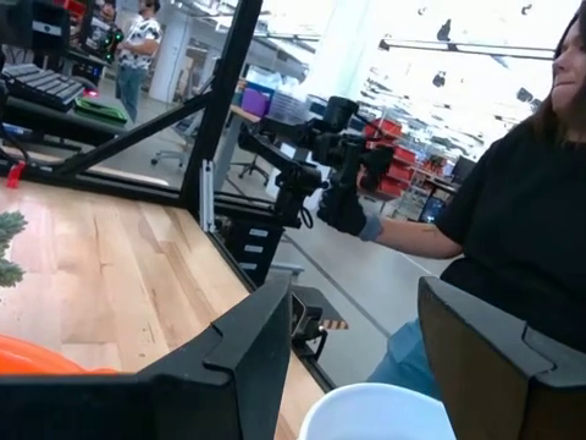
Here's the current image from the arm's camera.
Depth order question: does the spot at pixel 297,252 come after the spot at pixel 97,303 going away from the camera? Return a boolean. true
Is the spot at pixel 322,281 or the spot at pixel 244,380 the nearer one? the spot at pixel 244,380
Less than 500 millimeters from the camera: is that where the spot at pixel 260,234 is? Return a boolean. false
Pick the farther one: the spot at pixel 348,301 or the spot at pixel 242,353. the spot at pixel 348,301
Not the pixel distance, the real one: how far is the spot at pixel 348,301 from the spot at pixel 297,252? about 824 millimeters
